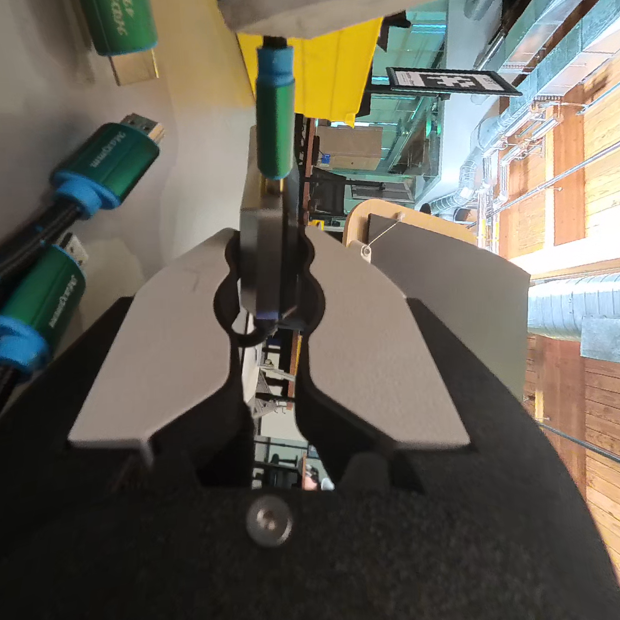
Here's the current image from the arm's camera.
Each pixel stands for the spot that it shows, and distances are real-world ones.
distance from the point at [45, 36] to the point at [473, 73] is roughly 1.276 m
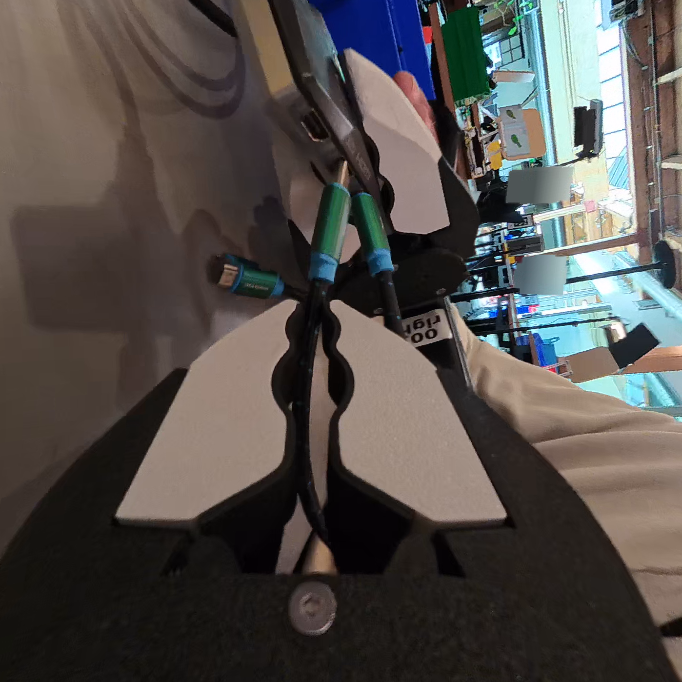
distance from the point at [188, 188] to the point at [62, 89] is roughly 0.070 m
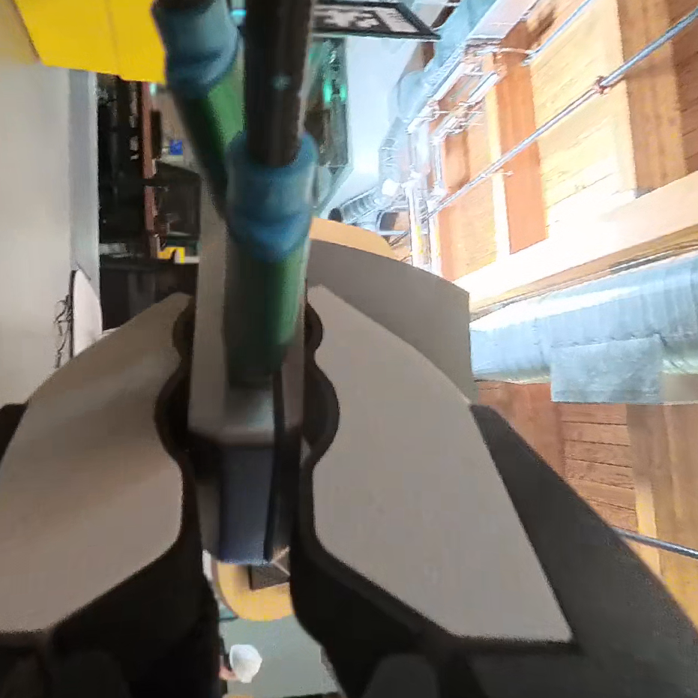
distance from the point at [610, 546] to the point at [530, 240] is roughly 4.897 m
